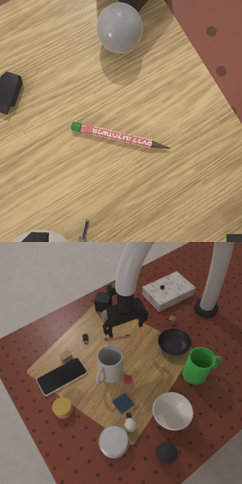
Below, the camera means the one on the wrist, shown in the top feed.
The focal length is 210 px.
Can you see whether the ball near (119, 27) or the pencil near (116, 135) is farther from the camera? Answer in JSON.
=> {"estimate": "pencil"}
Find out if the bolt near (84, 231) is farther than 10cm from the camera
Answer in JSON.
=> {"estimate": true}
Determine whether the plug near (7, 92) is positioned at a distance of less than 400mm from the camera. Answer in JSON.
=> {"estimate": true}
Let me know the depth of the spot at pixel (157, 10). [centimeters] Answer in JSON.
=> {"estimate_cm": 21.9}
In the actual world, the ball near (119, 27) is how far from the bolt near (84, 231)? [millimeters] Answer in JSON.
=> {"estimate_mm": 187}
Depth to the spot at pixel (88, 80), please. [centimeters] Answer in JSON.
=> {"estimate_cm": 21.4}
